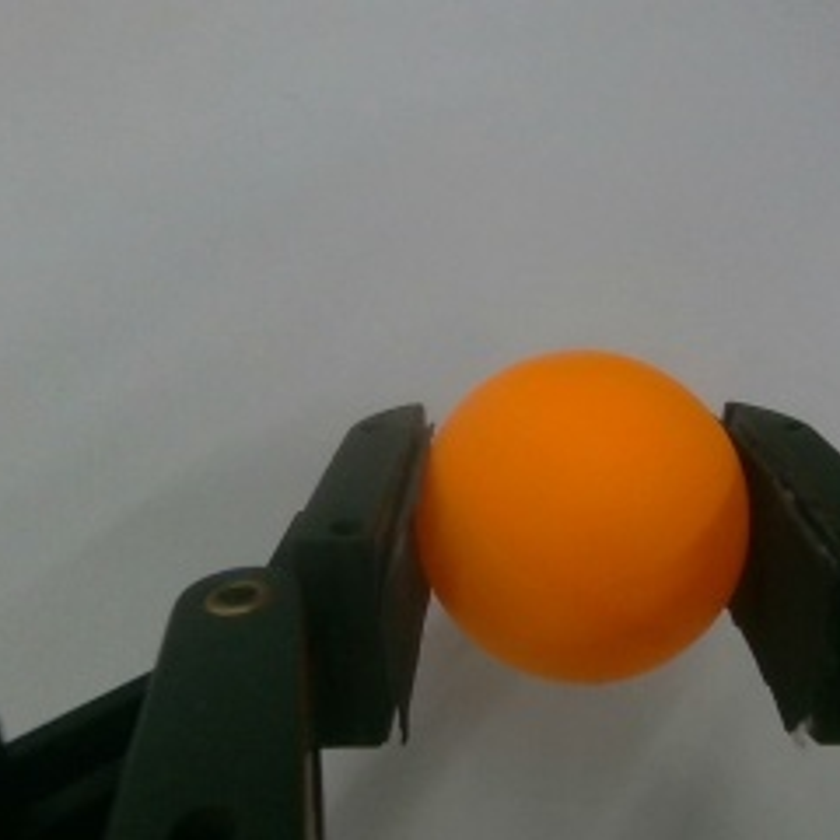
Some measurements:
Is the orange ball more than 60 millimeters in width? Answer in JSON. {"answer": false}
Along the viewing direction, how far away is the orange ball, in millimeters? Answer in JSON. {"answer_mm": 67}
